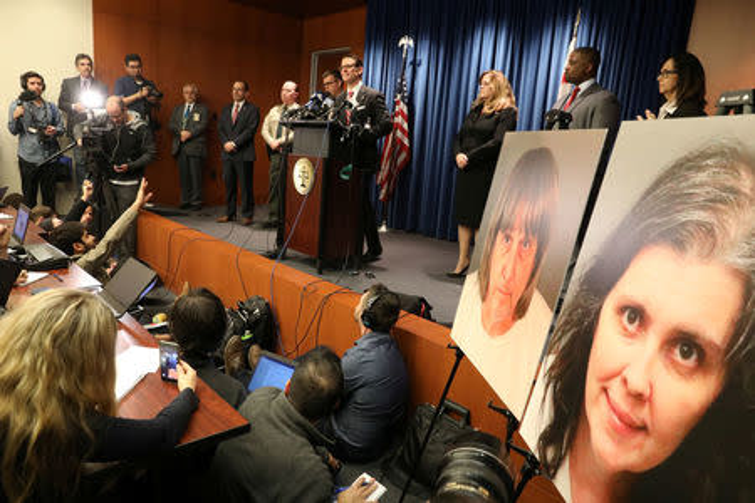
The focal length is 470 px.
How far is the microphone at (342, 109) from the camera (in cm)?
310.2
